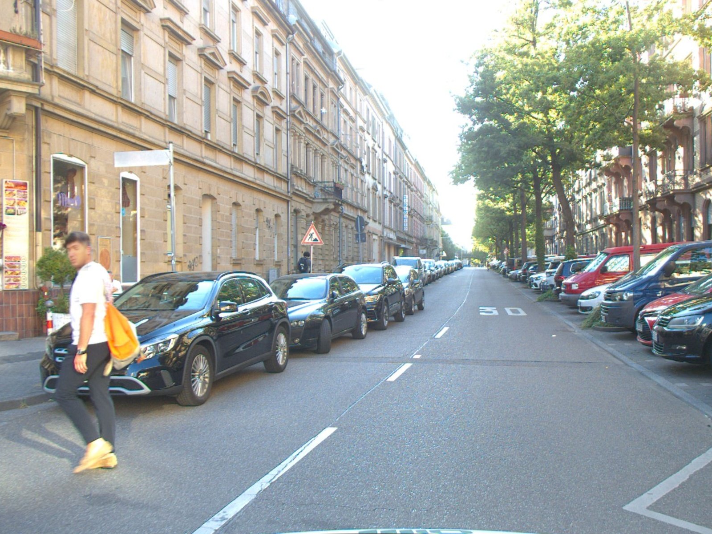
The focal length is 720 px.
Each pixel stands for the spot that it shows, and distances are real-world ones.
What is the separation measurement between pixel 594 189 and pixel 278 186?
135ft

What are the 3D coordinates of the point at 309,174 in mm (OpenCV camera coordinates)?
(-2570, -4872, 39726)

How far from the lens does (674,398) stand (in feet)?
28.2

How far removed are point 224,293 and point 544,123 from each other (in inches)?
917

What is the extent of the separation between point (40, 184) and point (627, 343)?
40.7 feet

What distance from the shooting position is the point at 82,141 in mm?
16948

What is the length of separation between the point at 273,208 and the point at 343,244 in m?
16.7

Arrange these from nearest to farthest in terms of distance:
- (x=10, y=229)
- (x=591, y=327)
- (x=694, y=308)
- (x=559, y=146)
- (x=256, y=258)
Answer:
(x=694, y=308) → (x=10, y=229) → (x=591, y=327) → (x=559, y=146) → (x=256, y=258)

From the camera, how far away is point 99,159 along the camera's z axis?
695 inches

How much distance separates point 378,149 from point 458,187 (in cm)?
2375

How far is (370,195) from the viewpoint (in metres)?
61.3

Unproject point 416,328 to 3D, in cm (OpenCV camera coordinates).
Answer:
(154, 150, 1841)

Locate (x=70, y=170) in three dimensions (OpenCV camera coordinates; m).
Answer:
(-6.83, -2.19, 17.40)

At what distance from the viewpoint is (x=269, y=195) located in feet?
104

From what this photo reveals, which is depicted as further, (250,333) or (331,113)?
(331,113)

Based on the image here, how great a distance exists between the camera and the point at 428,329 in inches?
713

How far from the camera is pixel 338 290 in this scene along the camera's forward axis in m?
15.1

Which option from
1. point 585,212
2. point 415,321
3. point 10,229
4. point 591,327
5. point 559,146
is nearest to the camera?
point 10,229

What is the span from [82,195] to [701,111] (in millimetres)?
29082

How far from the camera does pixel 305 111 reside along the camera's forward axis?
3839cm

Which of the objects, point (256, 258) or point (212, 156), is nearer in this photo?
point (212, 156)

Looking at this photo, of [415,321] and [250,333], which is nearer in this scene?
[250,333]

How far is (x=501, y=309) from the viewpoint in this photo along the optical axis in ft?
83.8
